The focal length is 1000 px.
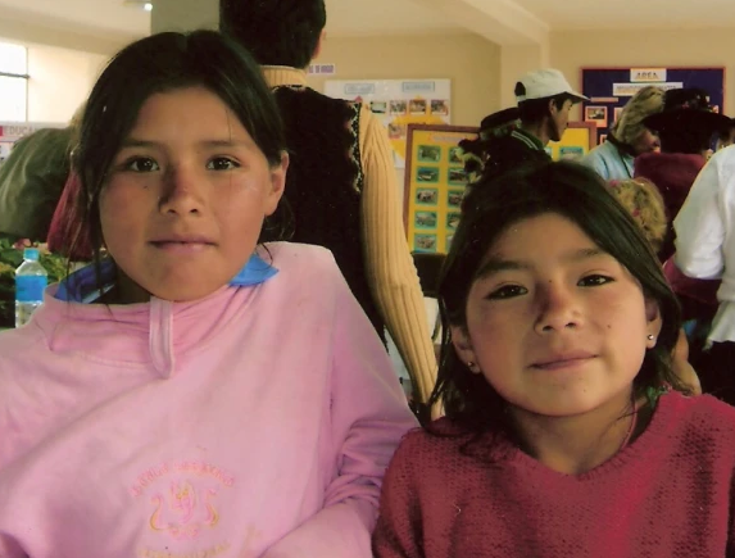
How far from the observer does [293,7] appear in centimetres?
185

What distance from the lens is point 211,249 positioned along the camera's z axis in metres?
0.83

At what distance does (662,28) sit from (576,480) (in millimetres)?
9720

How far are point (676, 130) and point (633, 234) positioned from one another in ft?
8.29

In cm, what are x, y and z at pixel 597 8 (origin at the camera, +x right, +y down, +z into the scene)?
(201, -237, 883)

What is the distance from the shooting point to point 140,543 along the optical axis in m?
0.80

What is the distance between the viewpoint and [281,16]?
72.7 inches

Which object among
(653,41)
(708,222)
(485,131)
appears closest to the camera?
(708,222)

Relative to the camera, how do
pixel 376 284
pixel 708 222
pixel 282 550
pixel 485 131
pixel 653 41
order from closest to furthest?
pixel 282 550 < pixel 376 284 < pixel 708 222 < pixel 485 131 < pixel 653 41

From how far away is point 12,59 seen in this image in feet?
38.7

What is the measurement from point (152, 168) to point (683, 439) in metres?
0.51

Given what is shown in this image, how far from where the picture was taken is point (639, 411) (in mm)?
918

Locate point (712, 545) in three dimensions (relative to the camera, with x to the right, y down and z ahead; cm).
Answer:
(29, 22, 84)

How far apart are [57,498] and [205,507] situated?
4.8 inches

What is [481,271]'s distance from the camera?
902 mm

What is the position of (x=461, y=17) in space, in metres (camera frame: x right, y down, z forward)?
(0.75, -2.11, 8.10)

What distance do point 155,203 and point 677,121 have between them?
278 centimetres

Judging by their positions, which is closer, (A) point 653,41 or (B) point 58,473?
(B) point 58,473

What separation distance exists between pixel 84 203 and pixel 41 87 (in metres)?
11.8

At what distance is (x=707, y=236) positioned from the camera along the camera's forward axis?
251cm

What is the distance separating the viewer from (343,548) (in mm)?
828

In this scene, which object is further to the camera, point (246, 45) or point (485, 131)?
point (485, 131)

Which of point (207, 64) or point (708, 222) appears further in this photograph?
point (708, 222)
